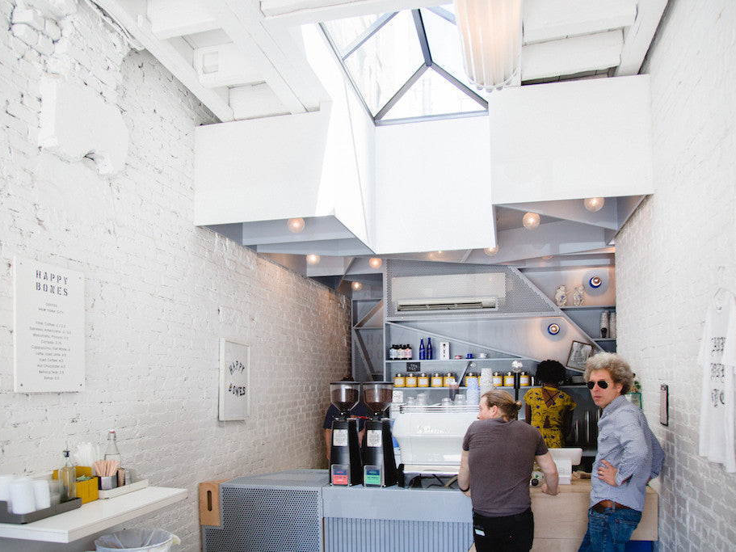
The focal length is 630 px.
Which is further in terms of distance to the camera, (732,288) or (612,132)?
(612,132)

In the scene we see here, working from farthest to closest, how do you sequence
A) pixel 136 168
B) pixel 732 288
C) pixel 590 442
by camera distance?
pixel 590 442 > pixel 136 168 > pixel 732 288

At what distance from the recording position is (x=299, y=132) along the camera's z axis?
4.74 meters

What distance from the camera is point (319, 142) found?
469 cm

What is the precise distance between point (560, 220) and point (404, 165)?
1.76 m

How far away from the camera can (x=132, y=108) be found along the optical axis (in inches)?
162

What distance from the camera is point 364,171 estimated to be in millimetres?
5754

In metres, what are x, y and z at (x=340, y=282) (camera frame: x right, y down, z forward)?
(-0.39, 0.09, 8.94)

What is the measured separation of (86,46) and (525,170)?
296 centimetres

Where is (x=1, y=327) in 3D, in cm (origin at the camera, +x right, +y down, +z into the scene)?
(-174, 25, 298)

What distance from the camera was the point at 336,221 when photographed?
515 centimetres

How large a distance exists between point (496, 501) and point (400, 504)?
0.86 metres

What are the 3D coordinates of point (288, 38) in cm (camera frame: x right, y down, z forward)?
(-49, -146, 386)

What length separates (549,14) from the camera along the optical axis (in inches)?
157

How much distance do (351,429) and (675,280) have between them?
7.43ft

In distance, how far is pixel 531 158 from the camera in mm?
4534

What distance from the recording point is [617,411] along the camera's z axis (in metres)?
3.55

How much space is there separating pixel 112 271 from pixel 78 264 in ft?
0.99

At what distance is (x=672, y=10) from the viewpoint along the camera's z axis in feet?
12.4

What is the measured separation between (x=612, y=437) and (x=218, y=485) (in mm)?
2808

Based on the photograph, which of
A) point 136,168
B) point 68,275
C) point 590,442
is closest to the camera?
point 68,275

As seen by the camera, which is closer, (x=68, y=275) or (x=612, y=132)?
(x=68, y=275)

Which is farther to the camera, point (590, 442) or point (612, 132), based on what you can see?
point (590, 442)
